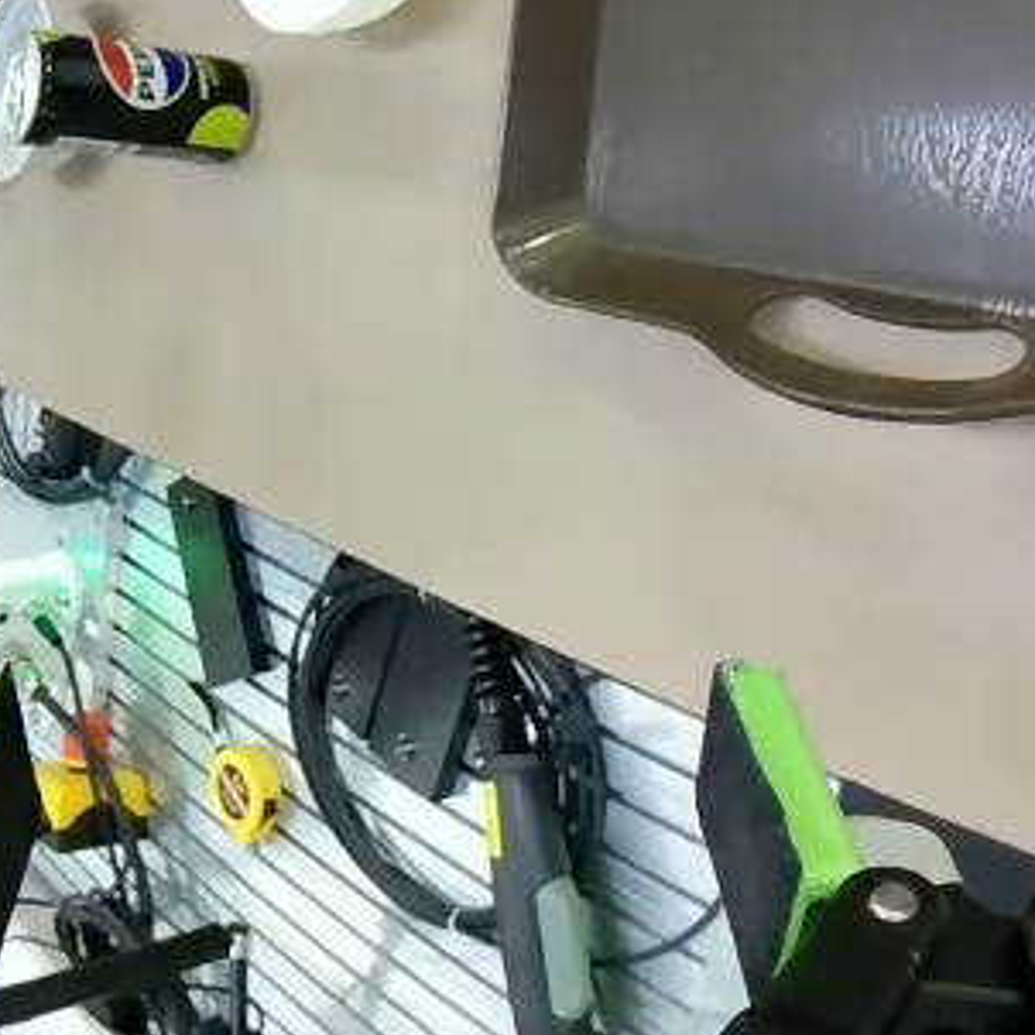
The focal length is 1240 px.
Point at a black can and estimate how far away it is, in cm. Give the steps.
Position in the image: (107, 90)
Edges: (131, 145), (140, 46)
Apparent size = √((140 - 131)² + (145 - 46)²) = 99 px
Physical size ≈ 4.4 cm
Distance from the camera = focal length · physical size / apparent size = 1240 · 4.4 / 99 = 55.1 cm
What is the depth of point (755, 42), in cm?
36.1
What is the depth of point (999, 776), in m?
0.298
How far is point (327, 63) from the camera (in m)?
0.533
